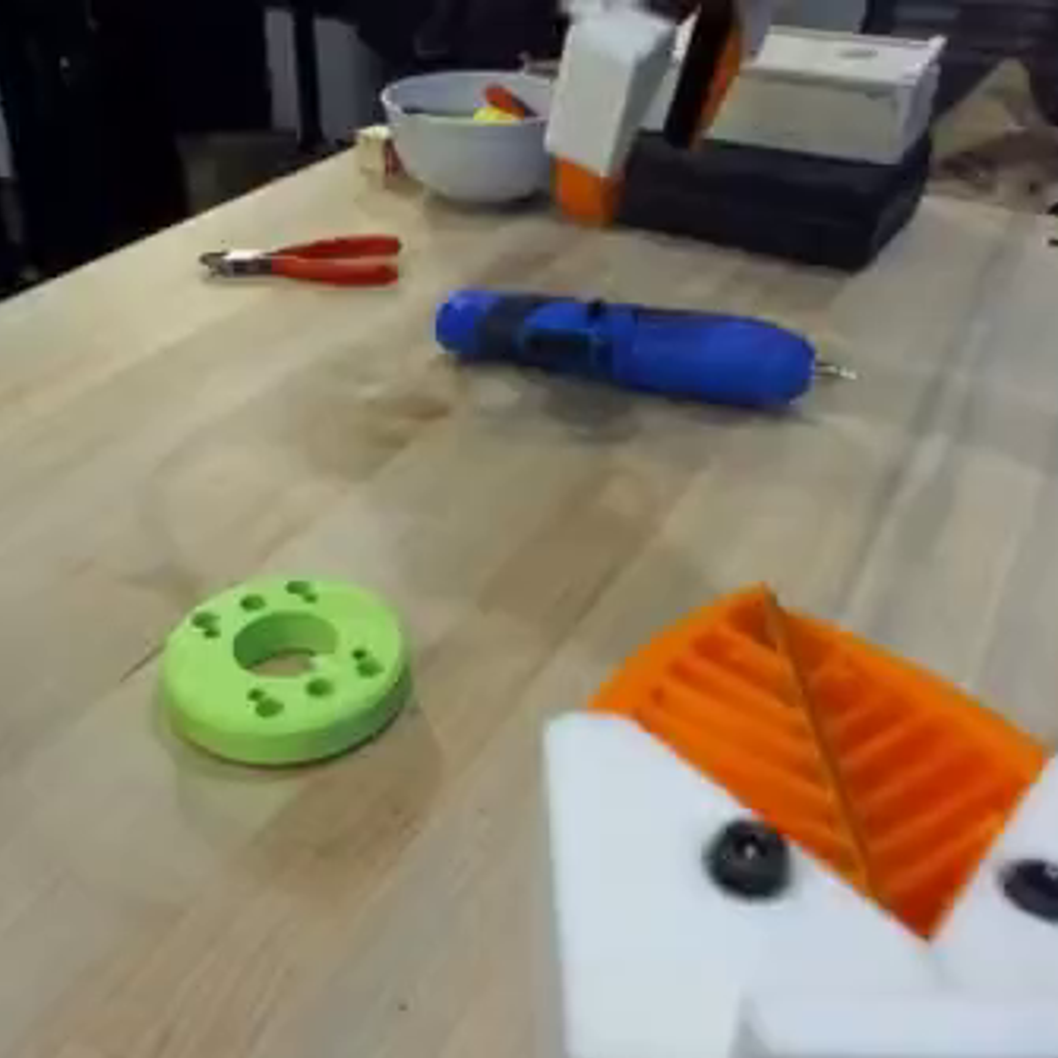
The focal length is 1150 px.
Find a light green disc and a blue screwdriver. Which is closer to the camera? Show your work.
Light green disc: pixel (270, 721), depth ≈ 38.9 cm
Blue screwdriver: pixel (734, 361), depth ≈ 58.9 cm
Comparison: 38.9 < 58.9
Closer: light green disc
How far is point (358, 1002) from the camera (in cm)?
32.4
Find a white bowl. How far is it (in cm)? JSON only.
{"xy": [475, 159], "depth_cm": 82.6}
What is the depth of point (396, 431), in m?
0.59
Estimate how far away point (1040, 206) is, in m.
1.46
